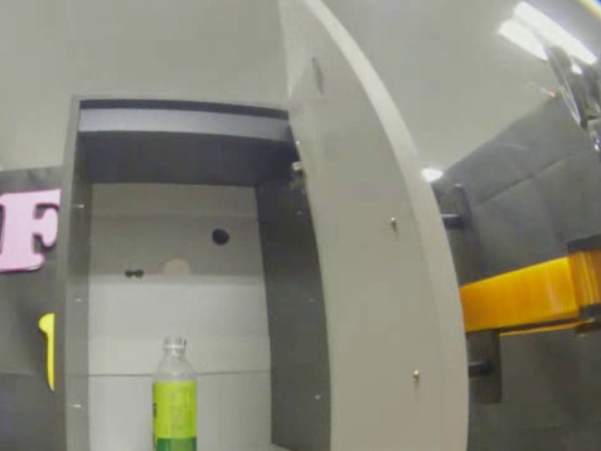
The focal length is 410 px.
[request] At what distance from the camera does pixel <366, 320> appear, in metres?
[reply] 0.459
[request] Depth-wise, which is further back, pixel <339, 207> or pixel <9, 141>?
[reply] pixel <9, 141>
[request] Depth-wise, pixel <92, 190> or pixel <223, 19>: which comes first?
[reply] pixel <92, 190>
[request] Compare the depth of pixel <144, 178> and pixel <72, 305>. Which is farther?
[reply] pixel <144, 178>
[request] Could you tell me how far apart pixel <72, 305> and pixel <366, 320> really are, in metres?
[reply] 0.386
